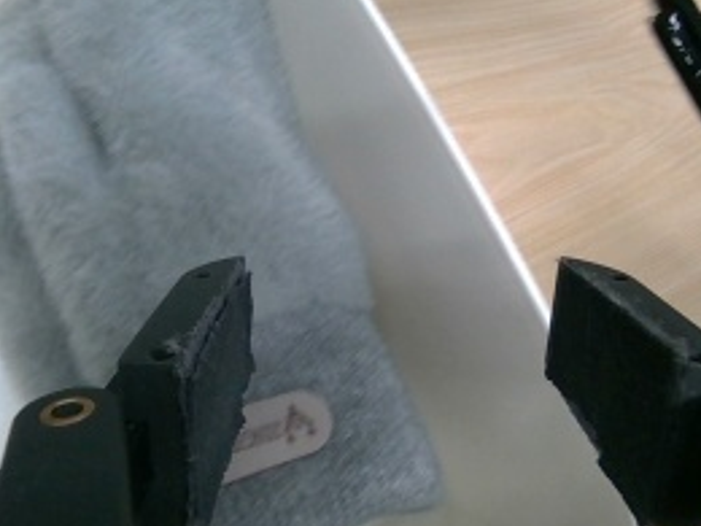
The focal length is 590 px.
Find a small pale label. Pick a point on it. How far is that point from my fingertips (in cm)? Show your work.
Where the fingertips would meet: at (404, 297), depth ≈ 11.2 cm
Small pale label: at (284, 432), depth ≈ 14.3 cm
Forward = object depth - fingertip depth = 14.3 - 11.2 = 3.1 cm
Right of the fingertips ≈ -2.6 cm
Down from the fingertips ≈ 3.5 cm
Straight-line distance = √(forward² + right² + down²) = √(3.1² + (-2.6)² + 3.5²) = 5.3 cm
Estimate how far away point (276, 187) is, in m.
0.175
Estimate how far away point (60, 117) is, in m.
0.180
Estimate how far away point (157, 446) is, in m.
0.071
